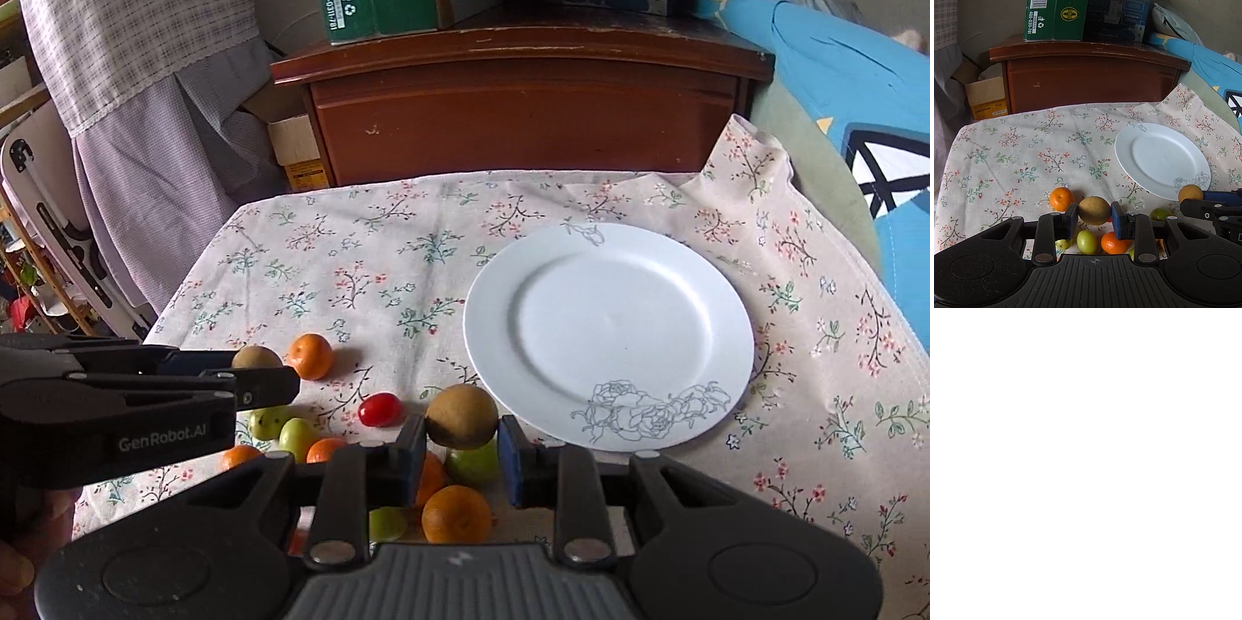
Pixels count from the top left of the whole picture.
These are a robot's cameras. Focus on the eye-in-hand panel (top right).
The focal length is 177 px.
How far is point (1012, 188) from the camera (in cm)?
24.5
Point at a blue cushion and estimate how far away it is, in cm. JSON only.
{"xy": [1238, 94], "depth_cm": 27.8}
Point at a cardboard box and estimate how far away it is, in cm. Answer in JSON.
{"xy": [985, 97], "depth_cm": 41.6}
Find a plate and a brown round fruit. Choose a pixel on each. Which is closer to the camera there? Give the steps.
Plate: pixel (1161, 161), depth ~ 32.5 cm
Brown round fruit: pixel (1094, 210), depth ~ 14.1 cm
Comparison: 14.1 < 32.5
Answer: brown round fruit
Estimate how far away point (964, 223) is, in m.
0.187
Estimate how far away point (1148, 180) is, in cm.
28.1
